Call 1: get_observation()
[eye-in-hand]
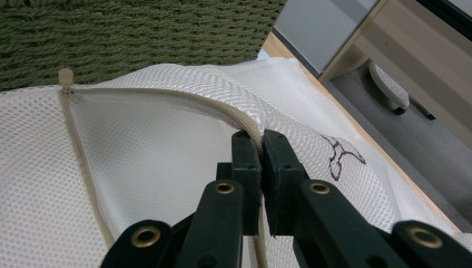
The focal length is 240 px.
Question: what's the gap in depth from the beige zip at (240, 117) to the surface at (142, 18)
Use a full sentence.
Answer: The camera's distance to the surface at (142, 18) is greater than its distance to the beige zip at (240, 117) by 10.7 centimeters.

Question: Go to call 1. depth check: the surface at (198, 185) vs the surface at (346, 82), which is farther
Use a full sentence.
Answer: Looking at the surface at (198, 185) and the surface at (346, 82), the one further back is the surface at (346, 82).

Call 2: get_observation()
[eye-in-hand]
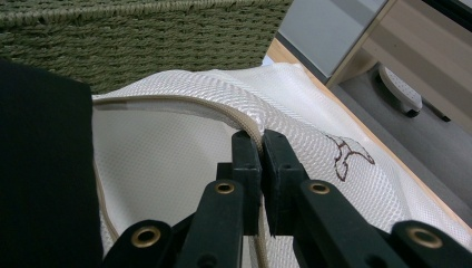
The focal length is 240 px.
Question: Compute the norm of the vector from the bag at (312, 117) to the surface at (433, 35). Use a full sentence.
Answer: Measured point to point, the bag at (312, 117) and the surface at (433, 35) are 110.5 centimeters apart.

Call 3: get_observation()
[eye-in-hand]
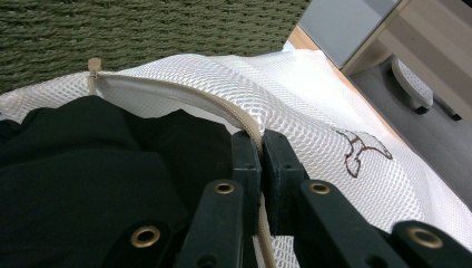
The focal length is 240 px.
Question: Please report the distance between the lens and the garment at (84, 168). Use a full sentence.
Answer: The camera's distance to the garment at (84, 168) comes out to 15.5 centimeters.

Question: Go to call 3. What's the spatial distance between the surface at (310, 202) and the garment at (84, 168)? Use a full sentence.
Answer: The segment joining the surface at (310, 202) and the garment at (84, 168) has a length of 14.9 centimeters.

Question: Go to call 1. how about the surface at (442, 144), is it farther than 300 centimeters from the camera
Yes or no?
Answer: No

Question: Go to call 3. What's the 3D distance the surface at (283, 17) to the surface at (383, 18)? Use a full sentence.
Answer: The surface at (283, 17) and the surface at (383, 18) sit about 113.2 centimeters from each other.

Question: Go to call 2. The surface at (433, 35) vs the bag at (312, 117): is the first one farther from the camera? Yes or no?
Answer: Yes

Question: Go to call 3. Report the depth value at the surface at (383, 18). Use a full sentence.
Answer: Looking through the camera, the surface at (383, 18) is about 116.3 centimeters away.

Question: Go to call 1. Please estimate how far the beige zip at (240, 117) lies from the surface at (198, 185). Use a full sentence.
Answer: The 3D distance between the beige zip at (240, 117) and the surface at (198, 185) comes to 14.8 centimeters.

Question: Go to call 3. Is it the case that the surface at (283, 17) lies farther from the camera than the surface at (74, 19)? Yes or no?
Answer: Yes

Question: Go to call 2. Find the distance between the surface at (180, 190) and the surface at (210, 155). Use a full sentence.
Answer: The estimated distance from the surface at (210, 155) to the surface at (180, 190) is 5.3 centimeters.

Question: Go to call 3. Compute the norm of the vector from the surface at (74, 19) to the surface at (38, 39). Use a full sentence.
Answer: Measured in 3D, the distance from the surface at (74, 19) to the surface at (38, 39) is 3.1 centimeters.

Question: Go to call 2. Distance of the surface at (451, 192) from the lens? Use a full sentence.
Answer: The surface at (451, 192) appears at a camera distance of 126.7 centimeters.

